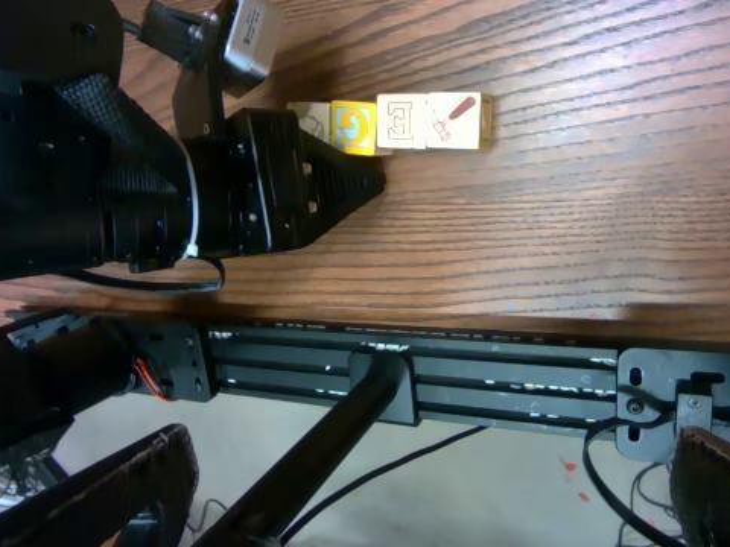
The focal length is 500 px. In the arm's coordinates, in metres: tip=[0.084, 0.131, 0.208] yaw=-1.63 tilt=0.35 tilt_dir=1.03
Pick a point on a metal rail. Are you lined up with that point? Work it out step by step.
Metal rail: at (514, 379)
Spot straight below the gripper: (546, 236)
Error right in the picture: about -0.012 m
Error up in the picture: about -0.088 m
Picture right, in the arm's axes = (cos(yaw), sin(yaw)) = (cos(-1.63), sin(-1.63)) = (-0.059, -0.998)
Picture up, in the arm's axes = (-sin(yaw), cos(yaw)) = (0.998, -0.059)
Move = error right * picture right + error up * picture up = -0.012 * (-0.059, -0.998) + (-0.088) * (0.998, -0.059) = (-0.087, 0.017) m
Goal = tip + move = (0.084, 0.131) + (-0.087, 0.017) = (-0.003, 0.148) m
Length of the move = sqrt((-0.087)^2 + 0.017^2) = 0.089 m
Lined up (within 0.02 m)? 0.089 >= 0.02, so no
